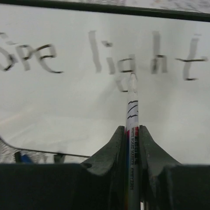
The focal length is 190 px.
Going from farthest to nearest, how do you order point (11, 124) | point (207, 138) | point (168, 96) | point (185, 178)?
1. point (11, 124)
2. point (207, 138)
3. point (168, 96)
4. point (185, 178)

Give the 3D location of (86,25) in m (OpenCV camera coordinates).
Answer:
(-0.016, -0.074, 0.179)

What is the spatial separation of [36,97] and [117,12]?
16.8cm

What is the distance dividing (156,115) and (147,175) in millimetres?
231

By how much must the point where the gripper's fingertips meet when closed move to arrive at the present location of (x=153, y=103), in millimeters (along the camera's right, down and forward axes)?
(42, -21, 94)

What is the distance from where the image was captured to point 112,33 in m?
0.181

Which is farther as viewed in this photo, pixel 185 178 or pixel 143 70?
pixel 143 70

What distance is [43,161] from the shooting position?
42.5cm

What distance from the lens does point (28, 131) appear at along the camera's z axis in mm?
360

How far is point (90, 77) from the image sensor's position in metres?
0.228

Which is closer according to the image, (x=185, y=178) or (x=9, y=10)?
(x=185, y=178)

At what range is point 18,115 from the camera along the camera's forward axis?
322 mm

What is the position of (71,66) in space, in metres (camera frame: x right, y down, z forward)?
(-0.036, -0.043, 0.220)

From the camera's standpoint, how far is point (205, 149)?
305mm

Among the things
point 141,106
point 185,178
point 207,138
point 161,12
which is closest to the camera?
point 185,178

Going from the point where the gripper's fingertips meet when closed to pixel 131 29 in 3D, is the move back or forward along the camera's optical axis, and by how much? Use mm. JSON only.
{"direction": "forward", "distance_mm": 25}

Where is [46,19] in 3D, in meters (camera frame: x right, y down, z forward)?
(-0.053, -0.079, 0.184)

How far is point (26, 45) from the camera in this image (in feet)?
0.693

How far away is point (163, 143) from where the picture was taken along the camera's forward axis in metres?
0.315

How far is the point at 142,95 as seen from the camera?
0.764ft

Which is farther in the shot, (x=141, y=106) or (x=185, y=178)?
(x=141, y=106)

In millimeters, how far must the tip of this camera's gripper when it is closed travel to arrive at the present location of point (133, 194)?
63

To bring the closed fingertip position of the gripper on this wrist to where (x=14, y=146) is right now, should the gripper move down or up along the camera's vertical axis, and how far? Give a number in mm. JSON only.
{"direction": "down", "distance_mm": 65}

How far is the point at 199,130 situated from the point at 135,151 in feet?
0.666

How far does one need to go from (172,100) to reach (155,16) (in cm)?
10.9

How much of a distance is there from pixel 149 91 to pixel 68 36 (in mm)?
108

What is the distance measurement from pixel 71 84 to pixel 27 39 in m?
0.067
